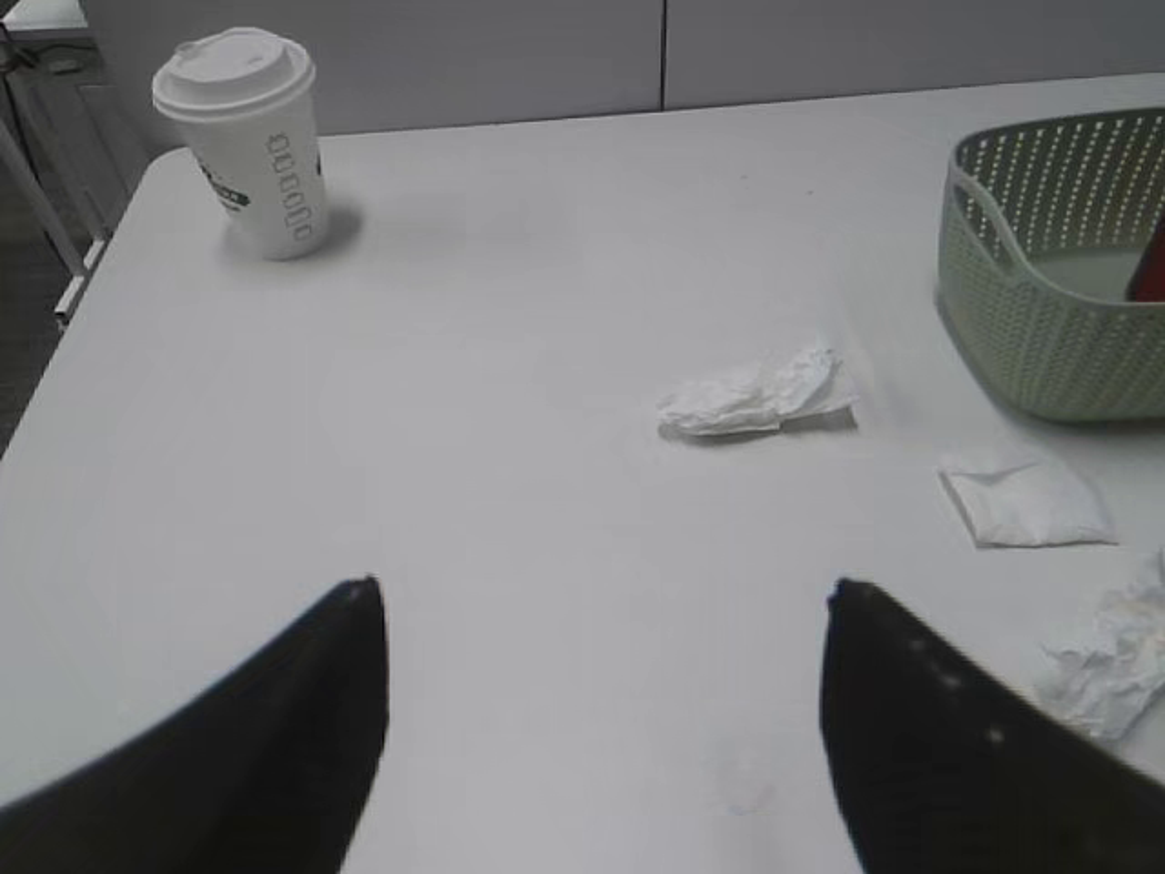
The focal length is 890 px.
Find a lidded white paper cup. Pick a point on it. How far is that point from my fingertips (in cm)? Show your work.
Where the fingertips would meet: at (604, 653), depth: about 12.0 cm
Lidded white paper cup: at (246, 144), depth: about 51.0 cm
Ahead = object depth - fingertip depth = 51.0 - 12.0 = 39.0 cm
Right of the fingertips: about -19.6 cm
Down from the fingertips: about -18.4 cm
Distance = sqrt(ahead^2 + right^2 + down^2) = sqrt(39.0^2 + (-19.6)^2 + (-18.4)^2) = 47.4 cm
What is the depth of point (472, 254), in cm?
57.8
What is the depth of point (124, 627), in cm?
39.8
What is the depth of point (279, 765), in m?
0.085
